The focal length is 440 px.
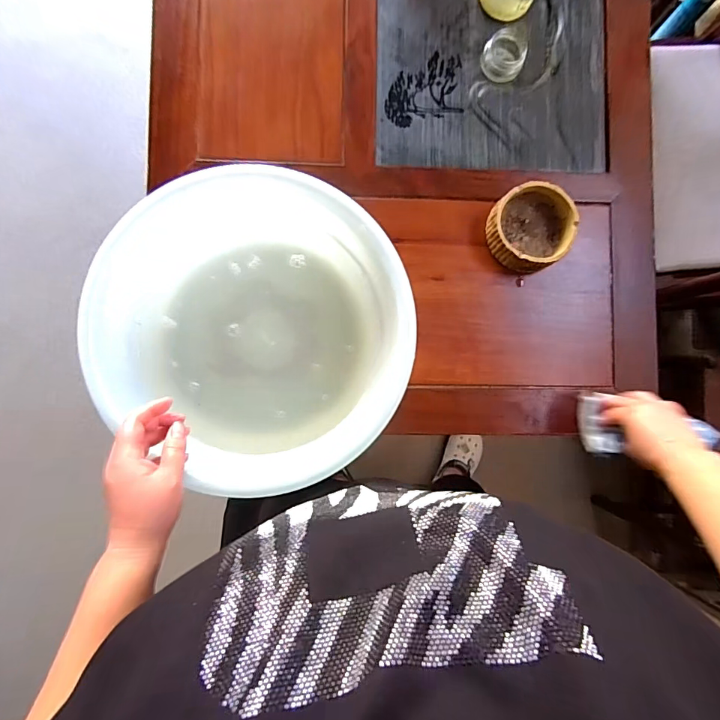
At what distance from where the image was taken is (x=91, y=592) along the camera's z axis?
14.87 inches

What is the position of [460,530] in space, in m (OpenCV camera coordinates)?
(0.061, 0.103, 0.265)

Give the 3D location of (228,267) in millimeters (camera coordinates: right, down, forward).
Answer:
(-169, -119, 562)

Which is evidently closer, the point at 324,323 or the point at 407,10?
the point at 324,323

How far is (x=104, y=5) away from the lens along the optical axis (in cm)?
127.2

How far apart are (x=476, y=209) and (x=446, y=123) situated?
0.15m

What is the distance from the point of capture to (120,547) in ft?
1.27

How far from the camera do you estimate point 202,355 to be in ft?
1.96

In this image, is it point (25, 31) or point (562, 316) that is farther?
point (25, 31)

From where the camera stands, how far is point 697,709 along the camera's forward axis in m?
0.18

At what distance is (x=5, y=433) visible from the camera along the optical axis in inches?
50.43

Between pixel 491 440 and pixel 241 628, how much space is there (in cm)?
114.9

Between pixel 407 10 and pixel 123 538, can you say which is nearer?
pixel 123 538

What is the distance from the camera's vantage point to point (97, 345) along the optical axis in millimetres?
499

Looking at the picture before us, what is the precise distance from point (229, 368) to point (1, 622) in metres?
1.34

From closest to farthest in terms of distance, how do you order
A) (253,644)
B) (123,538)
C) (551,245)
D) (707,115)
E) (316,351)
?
(253,644) → (123,538) → (316,351) → (551,245) → (707,115)

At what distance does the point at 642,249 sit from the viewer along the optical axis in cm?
66.5

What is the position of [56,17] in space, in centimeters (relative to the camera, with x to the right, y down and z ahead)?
(-86.2, -97.3, 124.5)

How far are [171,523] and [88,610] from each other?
8.8cm

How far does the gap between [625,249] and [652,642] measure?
61.0 cm

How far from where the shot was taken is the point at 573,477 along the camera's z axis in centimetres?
128.7

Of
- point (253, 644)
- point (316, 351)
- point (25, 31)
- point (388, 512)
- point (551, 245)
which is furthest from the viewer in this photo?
point (25, 31)

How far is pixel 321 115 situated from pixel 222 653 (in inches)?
26.71
